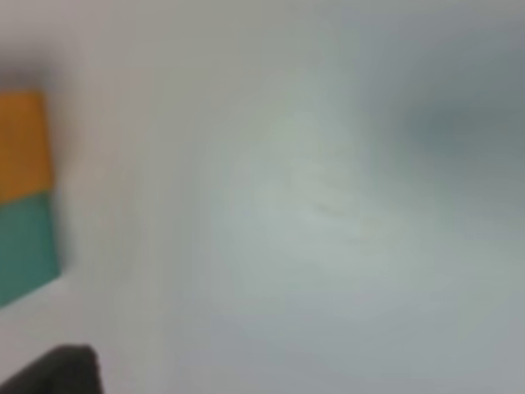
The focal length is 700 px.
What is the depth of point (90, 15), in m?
0.264
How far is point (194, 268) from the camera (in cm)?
27.3
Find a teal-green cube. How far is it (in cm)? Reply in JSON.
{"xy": [29, 212], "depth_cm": 26.8}
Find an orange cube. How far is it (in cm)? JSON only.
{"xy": [19, 160], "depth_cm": 26.1}
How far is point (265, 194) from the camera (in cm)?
26.5
